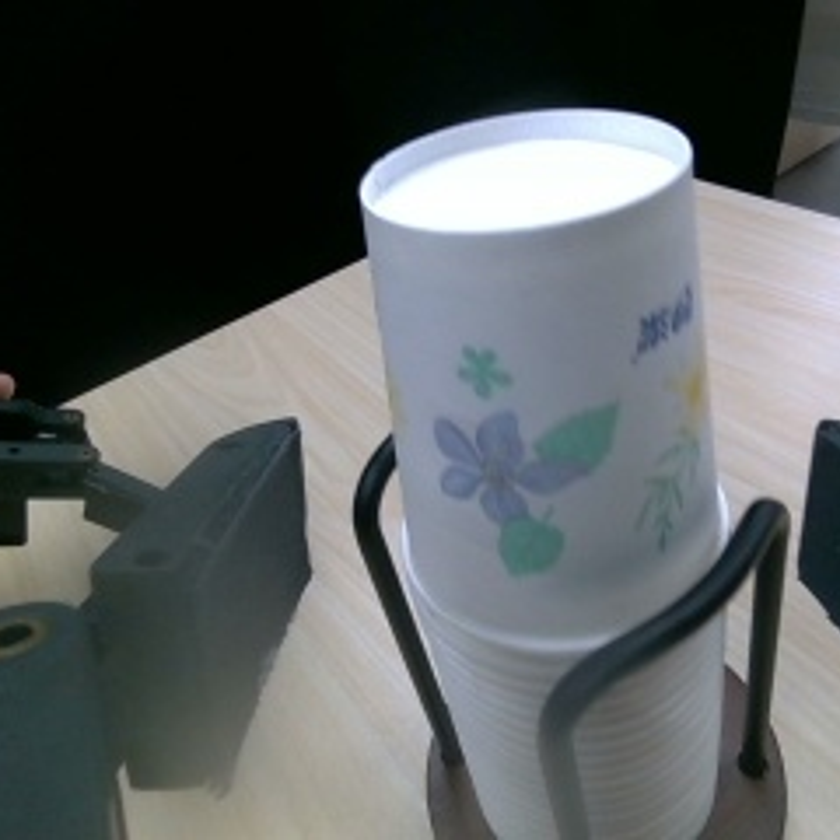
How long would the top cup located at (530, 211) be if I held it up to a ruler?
0.096 meters

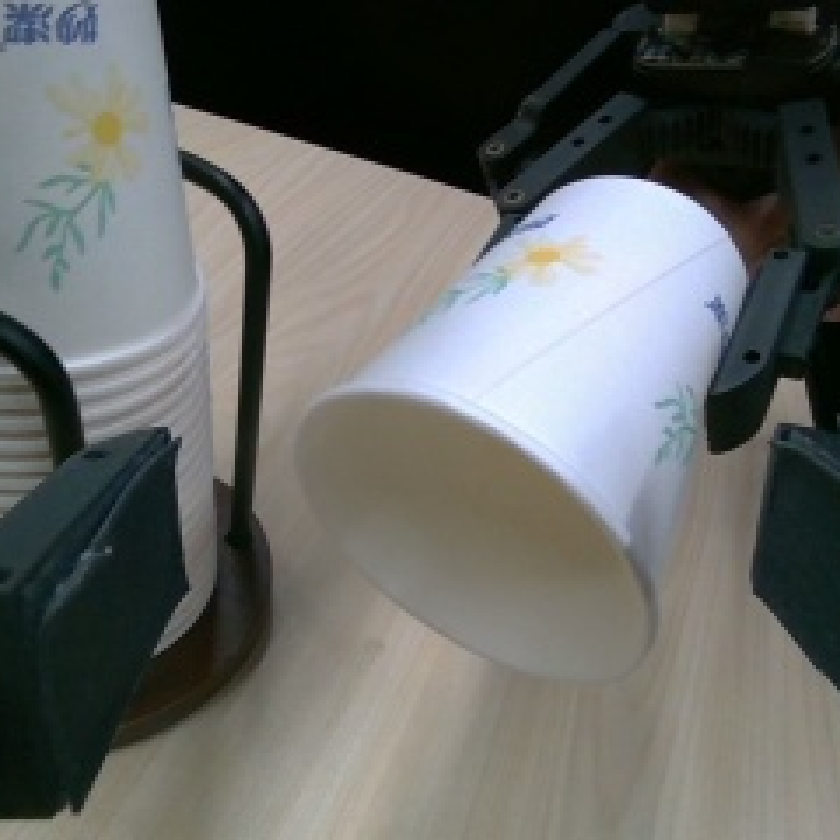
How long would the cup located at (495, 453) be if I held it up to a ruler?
0.093 meters

